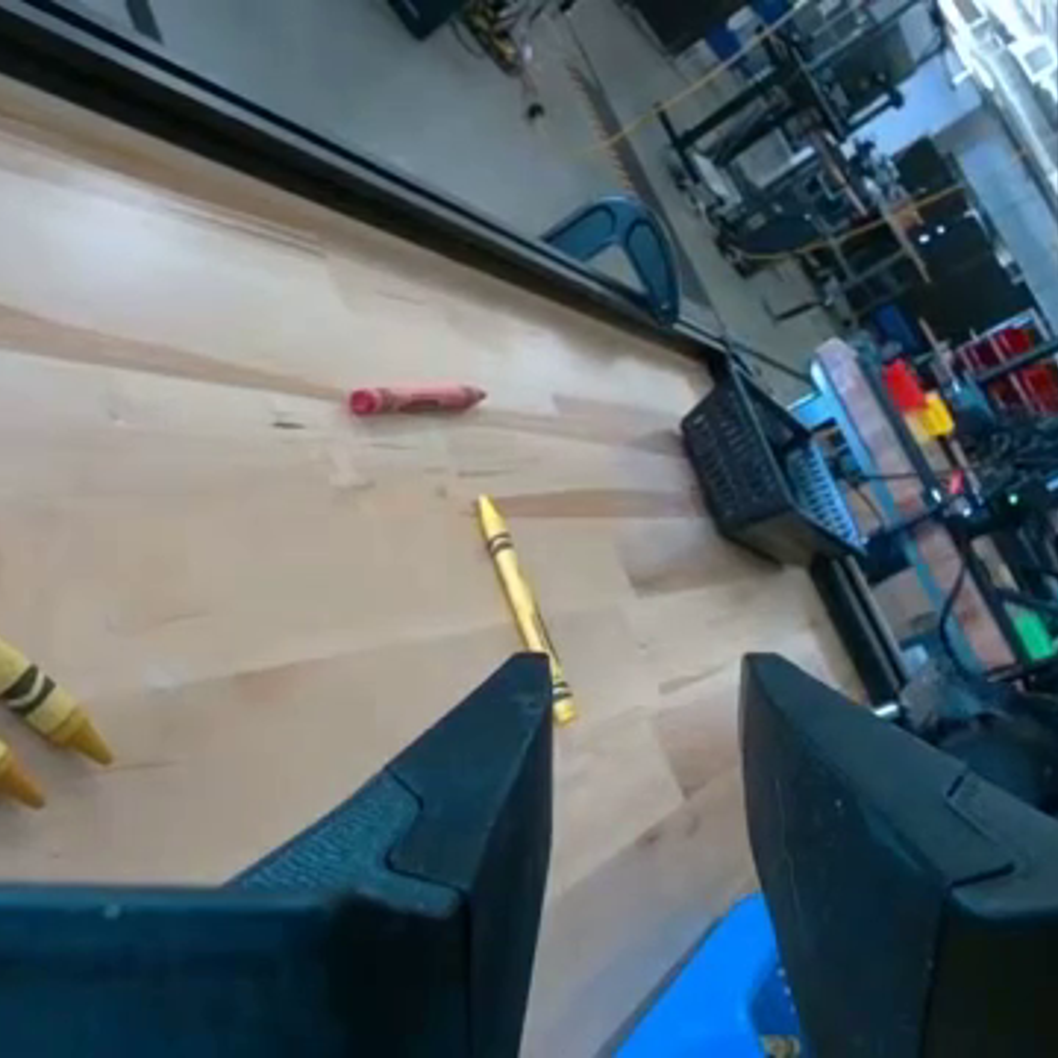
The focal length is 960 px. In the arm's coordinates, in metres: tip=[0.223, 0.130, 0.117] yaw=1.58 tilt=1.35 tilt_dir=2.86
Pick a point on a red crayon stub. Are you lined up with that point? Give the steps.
Red crayon stub: at (415, 398)
Going straight down, the gripper lands at: (19, 1014)
Gap right in the image: about 0.044 m
Gap up in the image: about 0.243 m
Image right, in the arm's axes = (cos(yaw), sin(yaw)) = (cos(1.58), sin(1.58)) = (-0.009, 1.000)
Image up, in the arm's axes = (-sin(yaw), cos(yaw)) = (-1.000, -0.009)
Move = gap right * image right + gap up * image up = 0.044 * (-0.009, 1.000) + 0.243 * (-1.000, -0.009) = (-0.243, 0.042) m
Goal = tip + move = (0.223, 0.130) + (-0.243, 0.042) = (-0.020, 0.172) m
Length of the move = sqrt((-0.243)^2 + 0.042^2) = 0.247 m
Lined up (within 0.02 m)? 0.247 >= 0.02, so no
